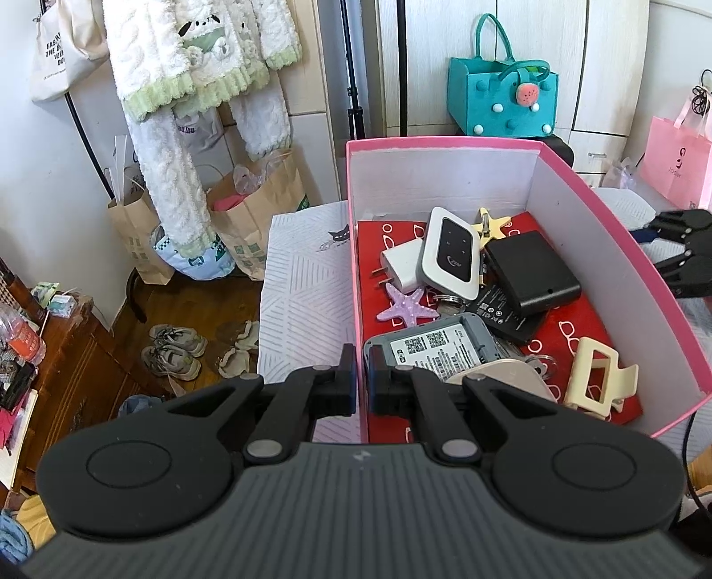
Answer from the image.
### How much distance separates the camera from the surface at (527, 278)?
That's 24.2 centimetres.

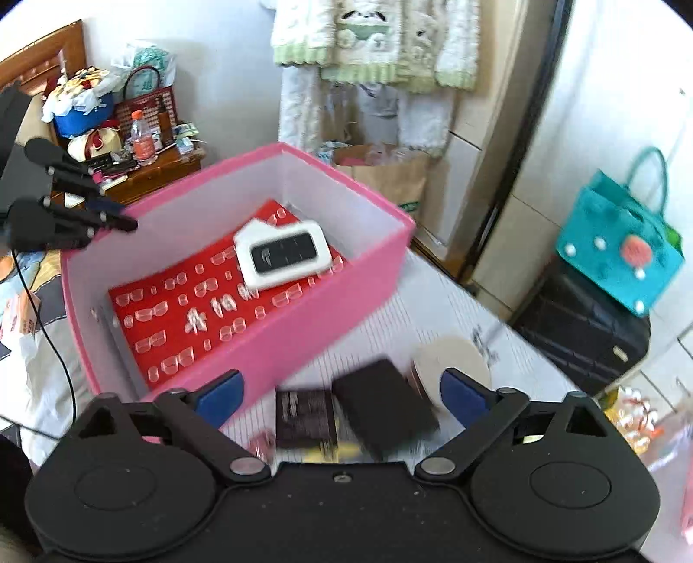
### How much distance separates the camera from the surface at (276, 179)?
That's 38.3 centimetres.

